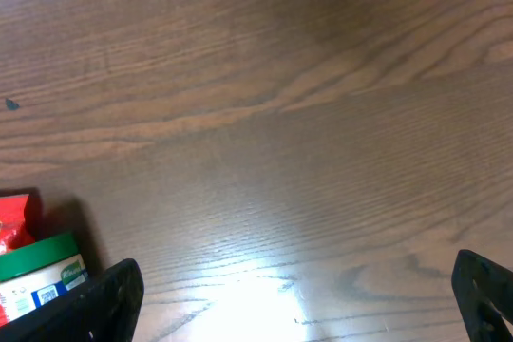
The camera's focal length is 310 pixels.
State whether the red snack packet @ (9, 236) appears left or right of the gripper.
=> Should be left.
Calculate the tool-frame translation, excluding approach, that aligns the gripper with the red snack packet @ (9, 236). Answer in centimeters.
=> It's 28cm left and 12cm down in the gripper's frame.
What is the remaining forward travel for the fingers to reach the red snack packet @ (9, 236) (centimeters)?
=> Estimated 18cm.
